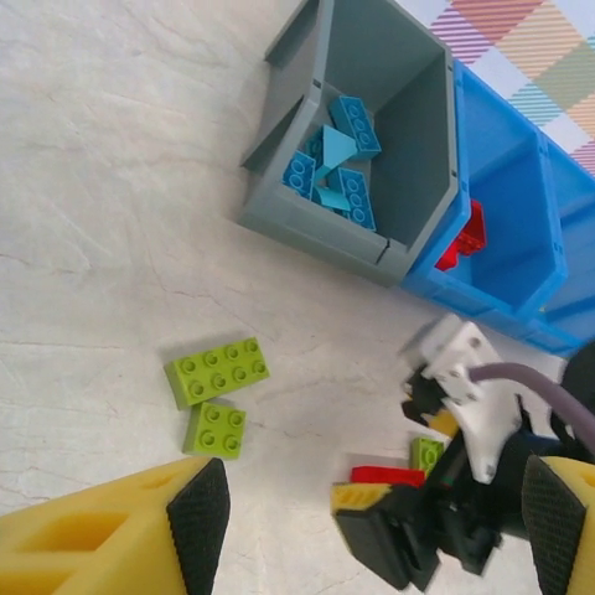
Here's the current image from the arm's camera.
Which way must the camera pan, right or left, for the blue bin at (546, 282) to arrive at the middle of the frame? Answer in JSON.
Answer:
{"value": "right"}
For the shortest reach from an image edge to the blue bin at (546, 282), should the arm enter from the left or right edge? Answer in JSON.
Answer:
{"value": "right"}
